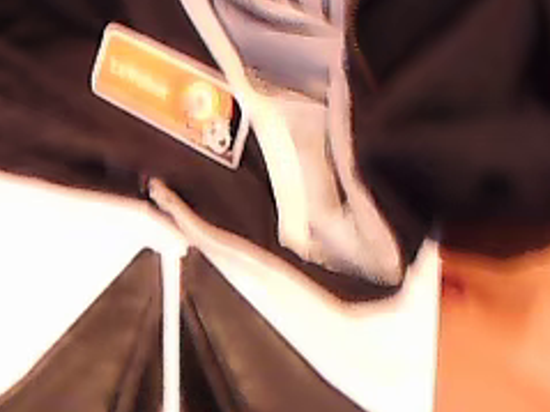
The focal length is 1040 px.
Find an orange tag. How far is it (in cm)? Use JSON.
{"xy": [155, 84], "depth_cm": 52.3}
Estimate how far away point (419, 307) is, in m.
0.417
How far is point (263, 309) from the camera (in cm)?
41.8
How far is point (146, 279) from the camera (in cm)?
12.2
